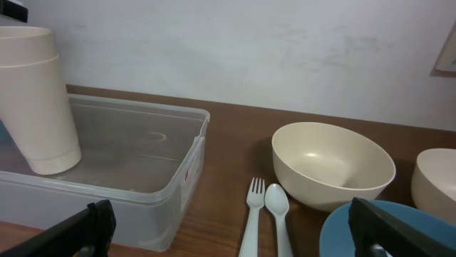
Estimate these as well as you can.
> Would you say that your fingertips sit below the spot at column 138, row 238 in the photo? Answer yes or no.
No
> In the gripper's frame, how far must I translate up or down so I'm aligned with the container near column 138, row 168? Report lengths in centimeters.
Down 14.8 cm
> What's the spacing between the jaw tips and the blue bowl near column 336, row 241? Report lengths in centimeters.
18.8 cm
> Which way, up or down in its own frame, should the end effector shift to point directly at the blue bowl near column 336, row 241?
Down
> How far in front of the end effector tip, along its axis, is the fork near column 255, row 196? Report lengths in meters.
0.186 m
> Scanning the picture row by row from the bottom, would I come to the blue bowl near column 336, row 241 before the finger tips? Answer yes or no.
Yes
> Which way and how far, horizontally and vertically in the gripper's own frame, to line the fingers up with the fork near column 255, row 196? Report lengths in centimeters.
Right 4.1 cm and down 15.4 cm
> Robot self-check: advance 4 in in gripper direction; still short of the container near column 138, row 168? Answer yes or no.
Yes
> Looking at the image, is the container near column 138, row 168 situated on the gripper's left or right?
Left
